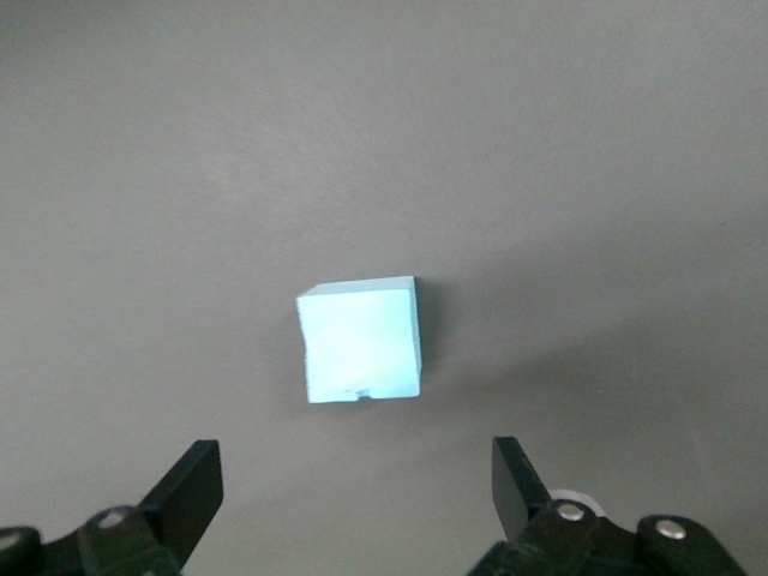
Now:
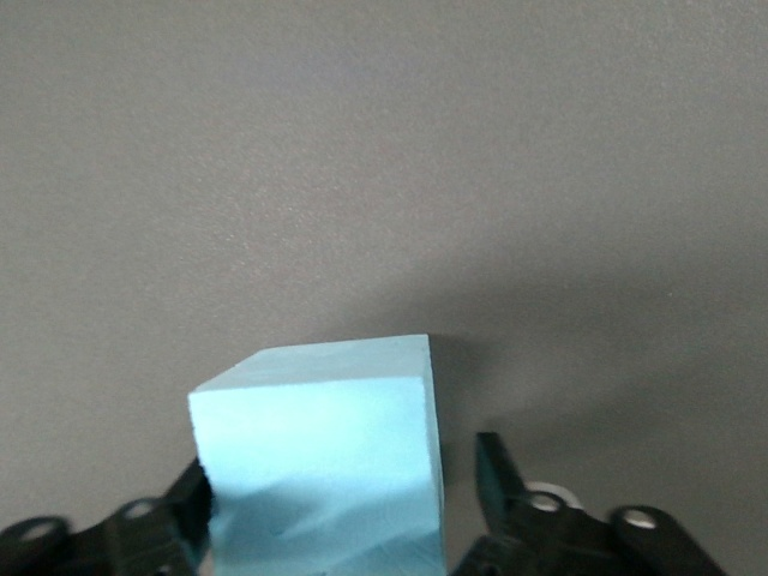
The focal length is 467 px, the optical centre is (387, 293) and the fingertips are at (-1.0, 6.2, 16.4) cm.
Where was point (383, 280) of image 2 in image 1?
[391, 244]
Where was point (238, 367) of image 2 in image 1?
[314, 289]
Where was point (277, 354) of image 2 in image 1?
[331, 284]
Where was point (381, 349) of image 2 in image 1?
[389, 282]
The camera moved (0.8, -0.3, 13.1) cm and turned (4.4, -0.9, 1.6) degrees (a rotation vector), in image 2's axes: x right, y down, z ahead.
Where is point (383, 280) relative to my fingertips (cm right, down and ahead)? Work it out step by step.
Match in image 1: (391, 244)
Lens distortion: small
Corrected for the turn = (391, 244) rotated by (-4.4, 0.9, -1.6) degrees = (397, 280)
Disparity in x = 397 - 383 = 14 px
Pixels from centre = 397 - 387 = 10 px
Depth = (focal length * move right - pixels from centre * move ahead) / disparity = (467 * 0.8 - 10 * 13.1) / 14 = (373.6 - 131) / 14 = 242.6 / 14 = 17.3 cm
Right of the camera = (x - centre x) * depth / focal length = (383 - 387) * 17.3 / 467 = -0.1 cm
Down from the camera = (y - centre y) * depth / focal length = (280 - 293) * 17.3 / 467 = -0.5 cm
Offset = (right, down, depth) - fingertips = (-0.1, -0.5, 17.3) - (-1.0, 6.2, 16.4) = (0.9, -6.7, 0.9) cm
Would the fingertips close on that exact spot? no
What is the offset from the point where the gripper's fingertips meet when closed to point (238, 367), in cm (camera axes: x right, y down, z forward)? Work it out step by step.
Match in image 1: (314, 289)
Lens distortion: small
Corrected for the turn = (314, 289) rotated by (-4.4, 0.9, -1.6) degrees = (322, 327)
Disparity in x = 322 - 238 = 84 px
Pixels from centre = 322 - 387 = -65 px
Depth = (focal length * move right - pixels from centre * move ahead) / disparity = (467 * 0.8 - (-65) * 13.1) / 84 = (373.6 - (-851.5)) / 84 = 1225.1 / 84 = 14.6 cm
Right of the camera = (x - centre x) * depth / focal length = (238 - 387) * 14.6 / 467 = -4.7 cm
Down from the camera = (y - centre y) * depth / focal length = (367 - 293) * 14.6 / 467 = 2.3 cm
Offset = (right, down, depth) - fingertips = (-4.7, 2.3, 14.6) - (-1.0, 6.2, 16.4) = (-3.7, -3.9, -1.8) cm
Would the fingertips close on that exact spot? no
